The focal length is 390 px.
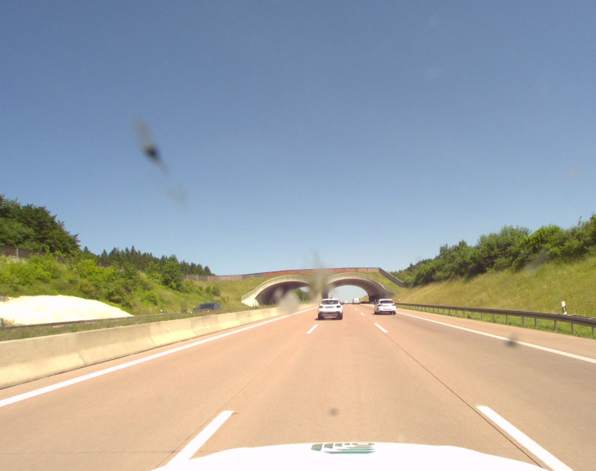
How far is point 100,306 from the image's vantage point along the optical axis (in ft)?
174

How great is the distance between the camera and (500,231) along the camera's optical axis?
5458 cm

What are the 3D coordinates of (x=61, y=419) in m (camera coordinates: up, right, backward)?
(-2.37, -3.04, -5.08)

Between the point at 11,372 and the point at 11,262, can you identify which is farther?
the point at 11,262

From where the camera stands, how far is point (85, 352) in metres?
9.79

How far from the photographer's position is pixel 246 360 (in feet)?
31.0

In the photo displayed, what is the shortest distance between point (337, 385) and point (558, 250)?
36477mm

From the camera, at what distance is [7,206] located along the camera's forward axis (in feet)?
275

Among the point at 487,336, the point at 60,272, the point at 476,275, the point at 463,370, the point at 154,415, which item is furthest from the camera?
the point at 60,272

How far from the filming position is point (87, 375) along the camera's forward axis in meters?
8.16

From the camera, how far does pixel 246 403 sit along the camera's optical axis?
211 inches

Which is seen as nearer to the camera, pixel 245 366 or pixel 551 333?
pixel 245 366

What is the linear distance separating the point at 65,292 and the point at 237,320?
3894 centimetres

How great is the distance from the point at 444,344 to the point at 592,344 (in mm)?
4266

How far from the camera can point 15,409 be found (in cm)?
575

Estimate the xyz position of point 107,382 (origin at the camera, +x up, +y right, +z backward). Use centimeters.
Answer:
(-274, -352, -733)

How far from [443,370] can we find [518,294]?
26.7 meters

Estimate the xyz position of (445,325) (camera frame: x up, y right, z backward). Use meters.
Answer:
(-4.59, 7.67, -18.97)

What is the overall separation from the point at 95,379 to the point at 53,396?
1277mm

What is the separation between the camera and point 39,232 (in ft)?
278

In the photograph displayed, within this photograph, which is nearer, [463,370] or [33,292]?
[463,370]

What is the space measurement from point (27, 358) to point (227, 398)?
494cm

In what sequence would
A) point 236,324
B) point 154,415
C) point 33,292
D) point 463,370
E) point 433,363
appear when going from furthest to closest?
point 33,292
point 236,324
point 433,363
point 463,370
point 154,415
